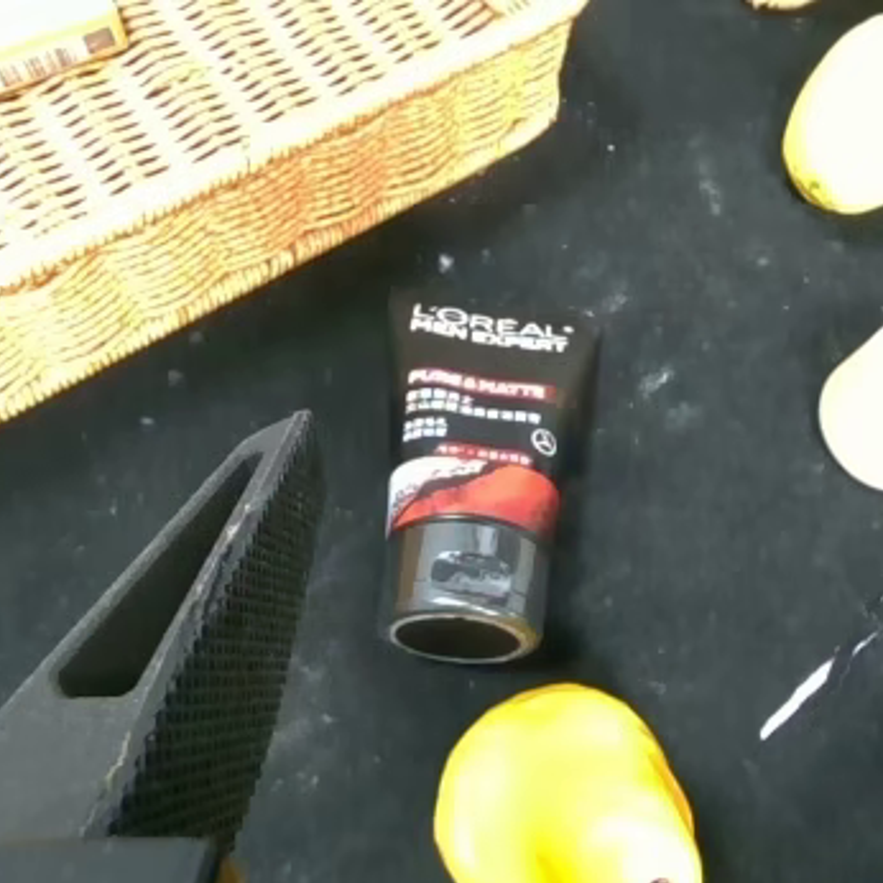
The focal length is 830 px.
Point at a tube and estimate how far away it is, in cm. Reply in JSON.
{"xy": [493, 371], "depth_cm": 27.6}
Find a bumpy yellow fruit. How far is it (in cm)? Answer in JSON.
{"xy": [879, 116], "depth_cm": 30.6}
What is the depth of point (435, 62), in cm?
25.2
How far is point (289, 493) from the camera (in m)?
0.105
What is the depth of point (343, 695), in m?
0.255
